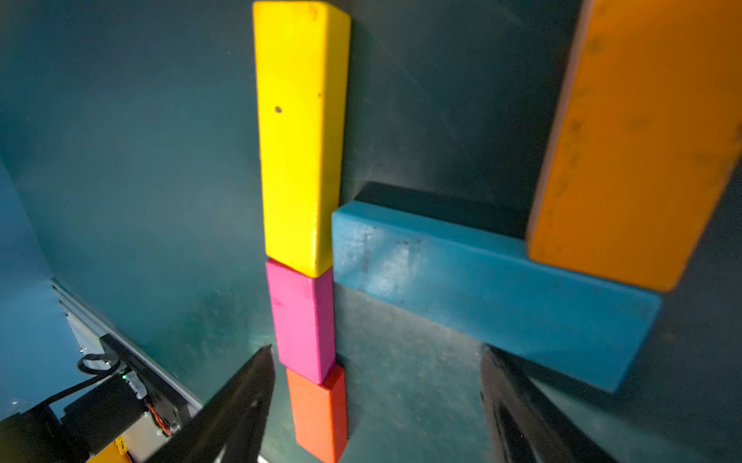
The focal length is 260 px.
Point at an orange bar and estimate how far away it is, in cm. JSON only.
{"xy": [645, 143], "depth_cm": 5.3}
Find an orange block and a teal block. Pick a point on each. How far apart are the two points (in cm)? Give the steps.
Orange block: pixel (318, 402), depth ≈ 13.9 cm
Teal block: pixel (457, 274), depth ≈ 8.0 cm
Difference across the image ≈ 9.3 cm
Depth difference = 13.9 - 8.0 = 5.9 cm
Straight-line distance = √(difference across the image² + depth difference²) = √(9.3² + 5.9²) = 11.0 cm
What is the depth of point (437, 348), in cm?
11.0
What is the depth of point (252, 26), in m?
0.105
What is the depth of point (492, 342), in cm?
8.1
